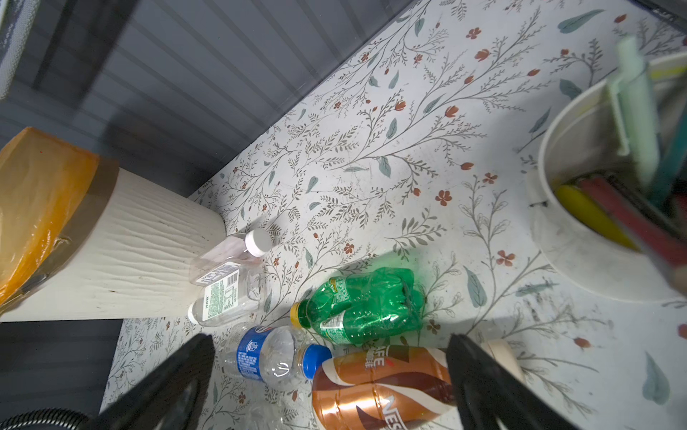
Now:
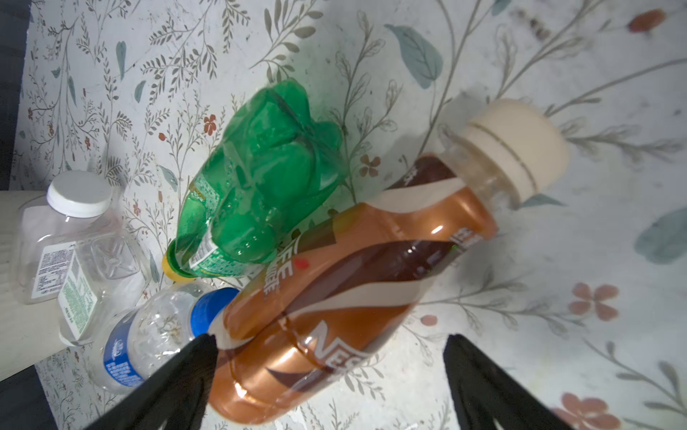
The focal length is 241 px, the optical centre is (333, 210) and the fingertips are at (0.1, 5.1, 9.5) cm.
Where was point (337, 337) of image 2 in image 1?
[396, 407]
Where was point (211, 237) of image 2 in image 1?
[342, 320]
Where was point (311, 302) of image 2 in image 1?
[389, 383]
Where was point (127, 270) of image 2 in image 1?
[256, 296]
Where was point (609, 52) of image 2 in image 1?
[564, 346]
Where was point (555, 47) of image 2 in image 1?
[541, 328]
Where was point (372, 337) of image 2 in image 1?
[412, 418]
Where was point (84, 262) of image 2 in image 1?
[240, 279]
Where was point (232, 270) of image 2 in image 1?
[339, 340]
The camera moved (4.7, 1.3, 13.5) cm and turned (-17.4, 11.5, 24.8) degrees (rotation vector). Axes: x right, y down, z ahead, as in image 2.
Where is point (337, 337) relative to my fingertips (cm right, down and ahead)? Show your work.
Match in image 1: (396, 407)
Lens distortion: small, but non-square pixels can throw off triangulation
Estimated depth ≈ 8.3 cm
Right of the camera ≈ 0.1 cm
Down from the camera ≈ 4.1 cm
From the fingertips = (right, down, depth) − fingertips = (0.1, 4.1, 8.3) − (0.1, 5.1, 9.5) = (0.0, -1.0, -1.2) cm
Between the fingers? maybe
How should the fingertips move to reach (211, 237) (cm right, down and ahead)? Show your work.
Match in image 1: (342, 320)
Lens distortion: small
Without the rotation = (342, 320) rotated by (17.4, -11.5, -24.8) degrees = (323, 239)
Disparity in x = 323 − 211 = 112 px
Pixels from centre = 323 − 333 = -10 px
Depth = (focal length × move right − pixels from centre × move ahead) / disparity = (241 × 4.7 − (-10) × 13.5) / 112 = (1132.7 − (-135)) / 112 = 1267.7 / 112 = 11.3 cm
Right of the camera = (x − centre x) × depth / focal length = (211 − 333) × 11.3 / 241 = -5.7 cm
Down from the camera = (y − centre y) × depth / focal length = (237 − 210) × 11.3 / 241 = 1.3 cm
From the fingertips = (right, down, depth) − fingertips = (-5.7, 1.3, 11.3) − (0.1, 5.1, 9.5) = (-5.8, -3.8, 1.8) cm
Between the fingers? no
